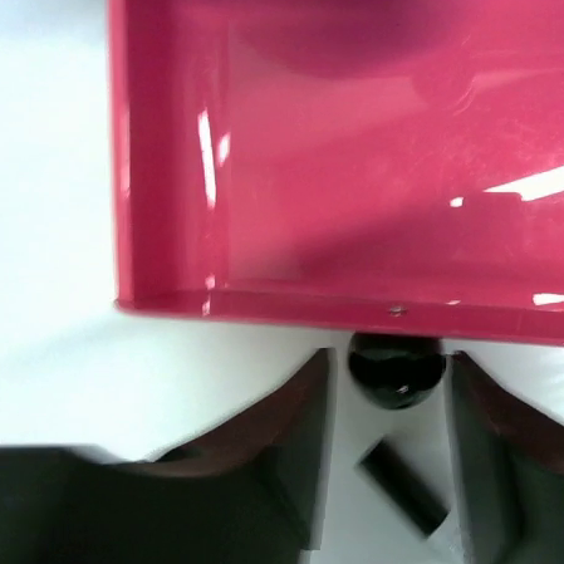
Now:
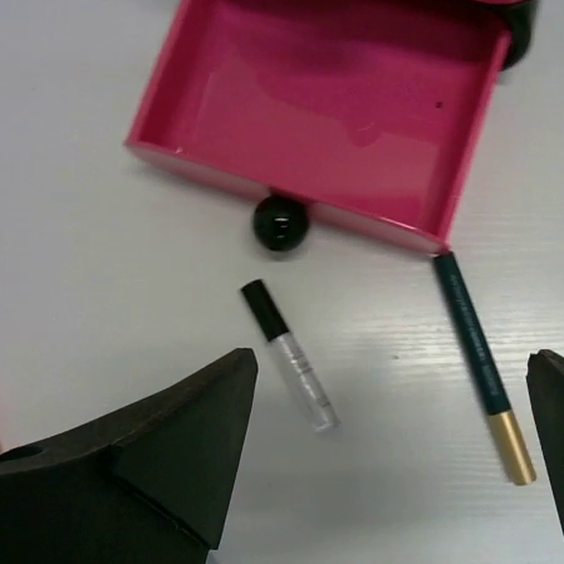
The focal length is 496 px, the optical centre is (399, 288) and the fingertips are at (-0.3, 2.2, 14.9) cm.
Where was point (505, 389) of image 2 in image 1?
out of view
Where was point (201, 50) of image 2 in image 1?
[177, 91]
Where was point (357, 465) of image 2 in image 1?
out of view
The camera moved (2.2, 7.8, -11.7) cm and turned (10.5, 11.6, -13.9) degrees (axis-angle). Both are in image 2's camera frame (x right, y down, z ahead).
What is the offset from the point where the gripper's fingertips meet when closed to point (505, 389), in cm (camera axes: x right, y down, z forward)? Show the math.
Same point in image 1: out of view, so can't triangulate
Depth by eye ≈ 27.6 cm
Right of the camera = (x − centre x) × depth / focal length = (505 − 399) × 27.6 / 496 = 5.9 cm
Down from the camera = (y − centre y) × depth / focal length = (389 − 288) × 27.6 / 496 = 5.6 cm
From the fingertips = (right, down, depth) − fingertips = (5.9, 5.6, 27.6) − (-0.3, 2.2, 14.9) = (6.2, 3.4, 12.7) cm
If I closed now, would that point be between the fingertips? no
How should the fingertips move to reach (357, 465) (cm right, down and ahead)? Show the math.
Same point in image 1: out of view, so can't triangulate
Depth by eye ≈ 26.4 cm
Right of the camera = (x − centre x) × depth / focal length = (357 − 399) × 26.4 / 496 = -2.2 cm
Down from the camera = (y − centre y) × depth / focal length = (465 − 288) × 26.4 / 496 = 9.4 cm
From the fingertips = (right, down, depth) − fingertips = (-2.2, 9.4, 26.4) − (-0.3, 2.2, 14.9) = (-1.9, 7.2, 11.5) cm
If I closed now, would that point be between the fingertips? no
